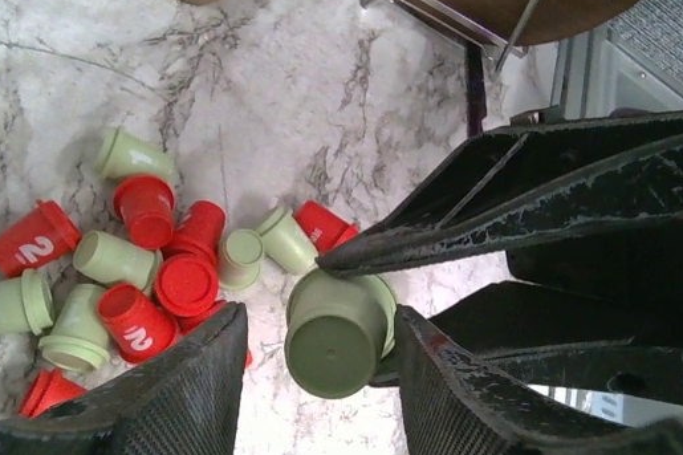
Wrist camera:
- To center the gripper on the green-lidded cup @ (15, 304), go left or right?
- Left.
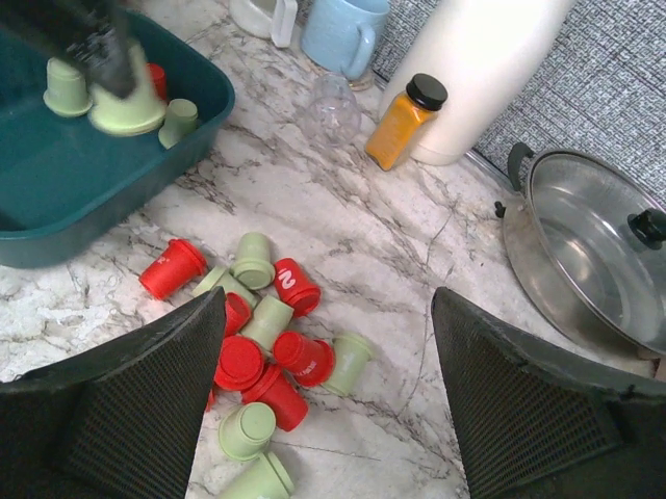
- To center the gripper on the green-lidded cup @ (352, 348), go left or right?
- Right.
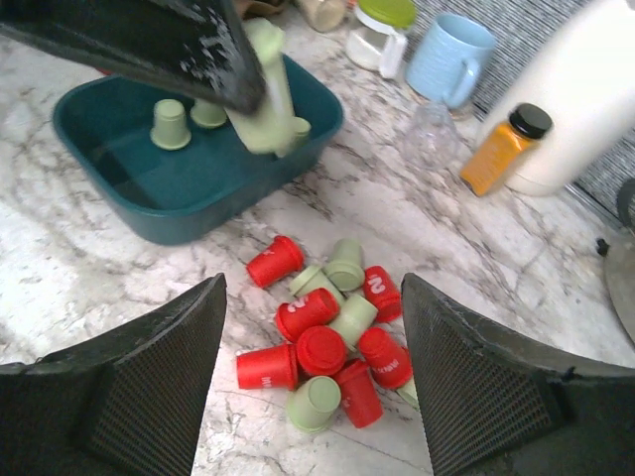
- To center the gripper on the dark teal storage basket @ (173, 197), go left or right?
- Left.
